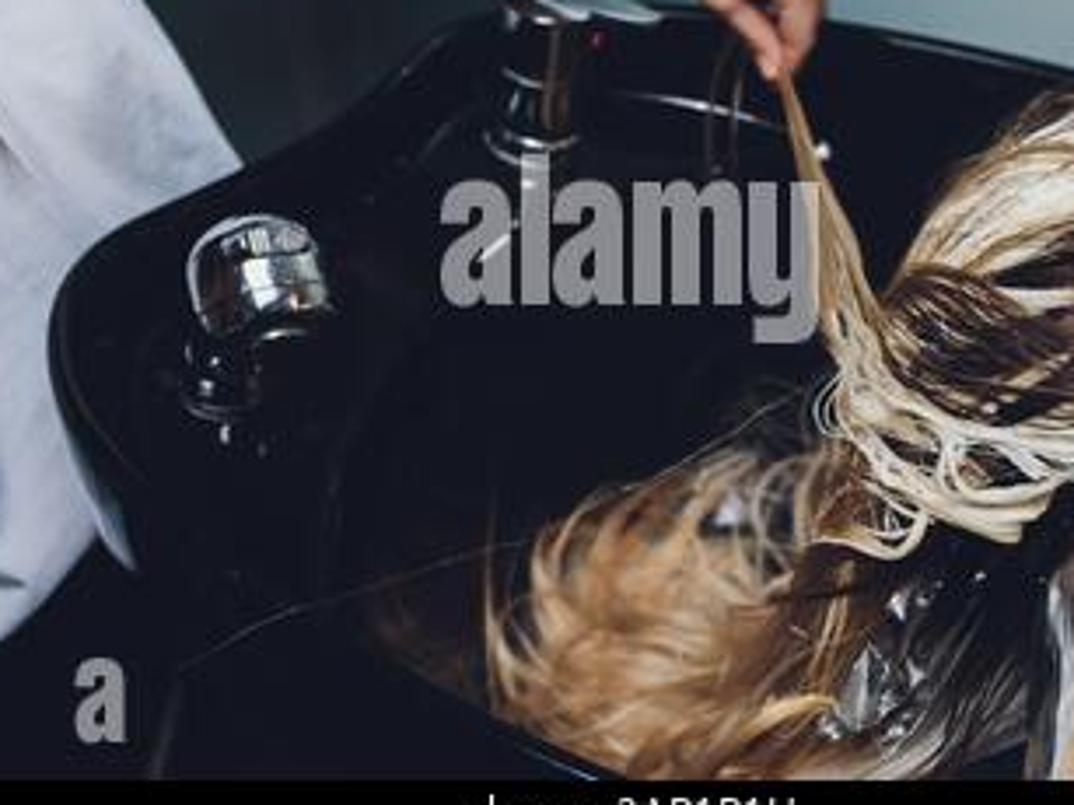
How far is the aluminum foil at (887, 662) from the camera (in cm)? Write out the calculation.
Endpoints: (937, 580), (849, 742)
Actual size ≈ 8.2 cm
Size in the image = sqrt((937 - 849)^2 + (742 - 580)^2) = 184 px
Focal length ≈ 1610 px
Depth = focal length * actual size / size in the image = 1610 * 8.2 / 184 = 71.7 cm
